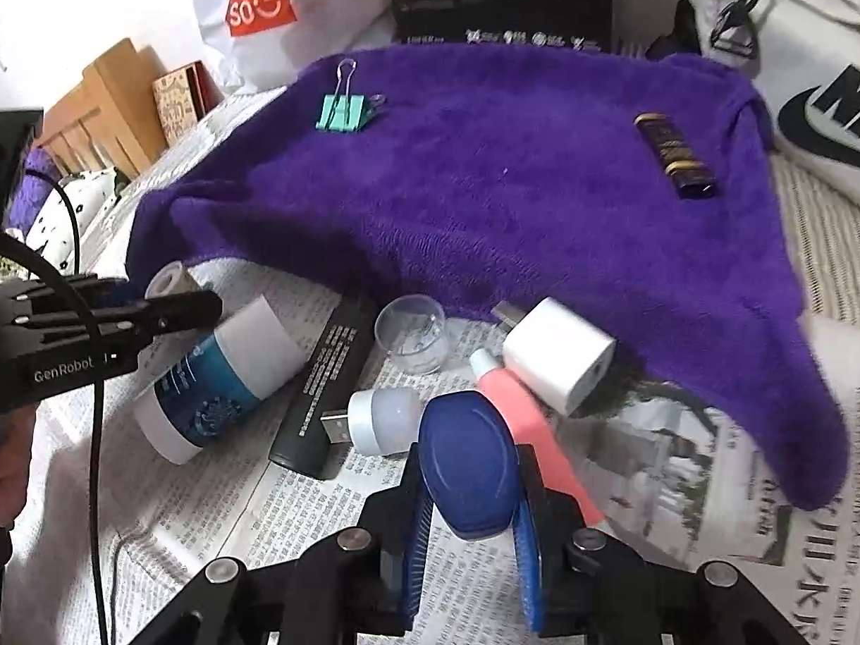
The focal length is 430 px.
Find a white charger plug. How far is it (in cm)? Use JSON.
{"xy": [558, 354], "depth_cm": 13.5}
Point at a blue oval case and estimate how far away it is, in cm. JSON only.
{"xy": [467, 467], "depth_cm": 9.8}
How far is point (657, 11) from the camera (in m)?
0.306
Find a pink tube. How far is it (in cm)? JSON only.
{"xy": [519, 403], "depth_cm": 14.3}
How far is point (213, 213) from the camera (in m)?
0.196
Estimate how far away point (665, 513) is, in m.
0.126
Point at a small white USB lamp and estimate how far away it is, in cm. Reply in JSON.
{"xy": [378, 421], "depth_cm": 13.6}
